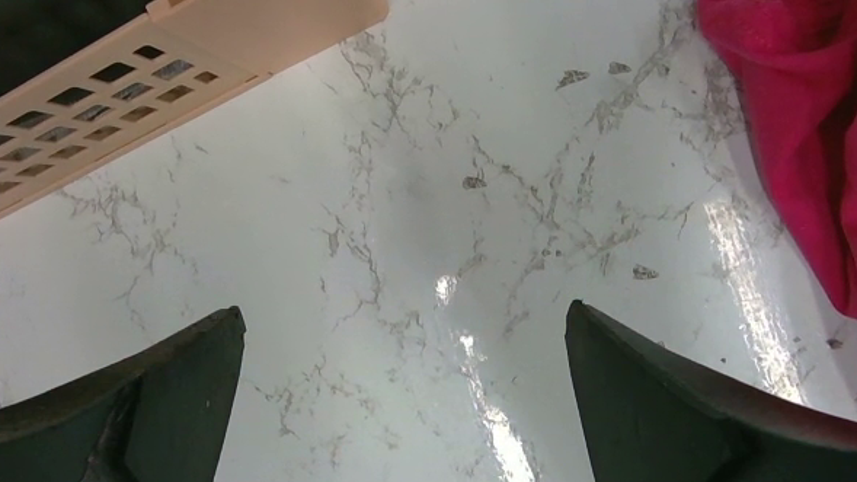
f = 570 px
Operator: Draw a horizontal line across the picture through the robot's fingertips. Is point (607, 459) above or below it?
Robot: Point (607, 459) appears below the robot's fingertips in the picture.
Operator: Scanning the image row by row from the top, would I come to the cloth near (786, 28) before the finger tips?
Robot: Yes.
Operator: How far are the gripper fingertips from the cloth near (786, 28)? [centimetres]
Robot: 19.2 cm in a straight line.
